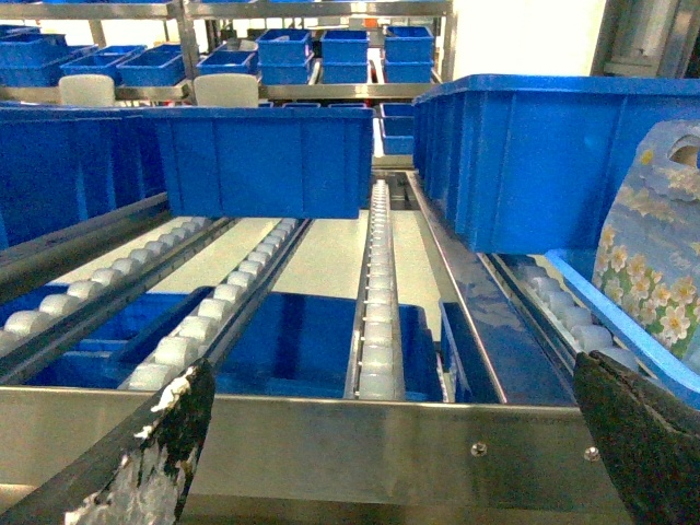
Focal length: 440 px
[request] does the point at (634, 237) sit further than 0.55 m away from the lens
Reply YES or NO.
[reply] NO
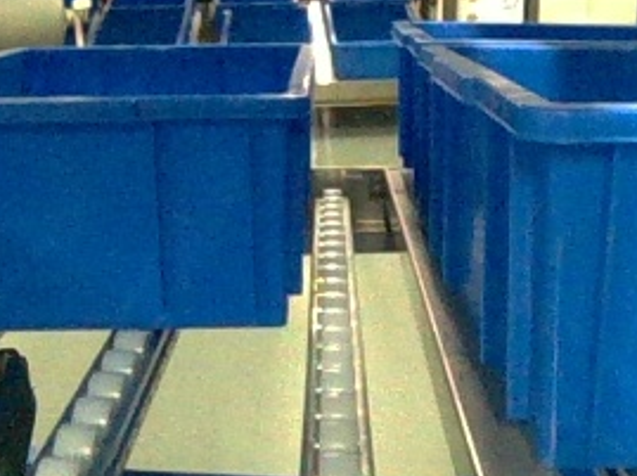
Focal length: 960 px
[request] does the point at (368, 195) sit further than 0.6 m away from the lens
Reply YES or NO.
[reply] YES
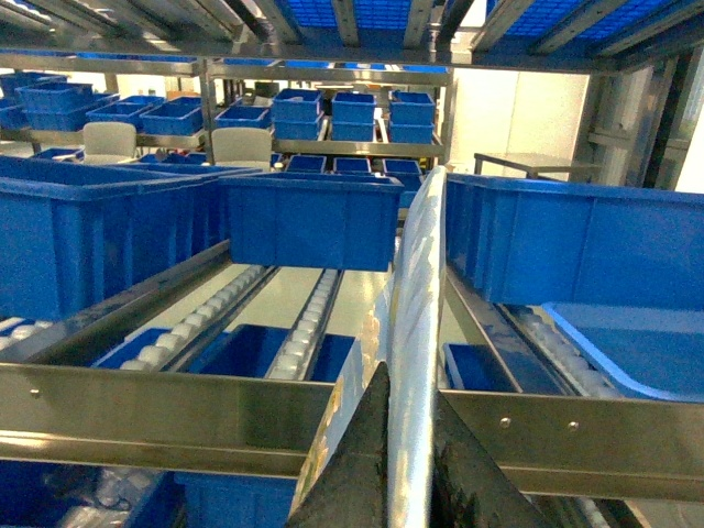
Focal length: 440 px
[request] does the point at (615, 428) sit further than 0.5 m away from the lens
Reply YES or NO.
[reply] NO
